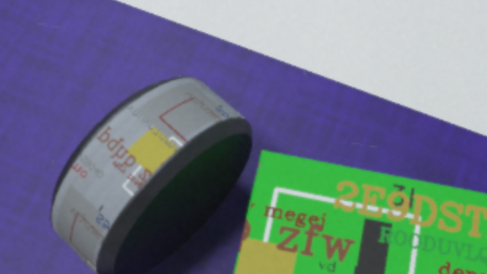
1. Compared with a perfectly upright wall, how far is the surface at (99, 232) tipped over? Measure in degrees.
About 43 deg.
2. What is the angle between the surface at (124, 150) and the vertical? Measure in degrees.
About 83 deg.
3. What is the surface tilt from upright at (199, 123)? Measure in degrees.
About 60 deg.
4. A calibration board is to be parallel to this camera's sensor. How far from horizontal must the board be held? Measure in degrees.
About 23 deg.
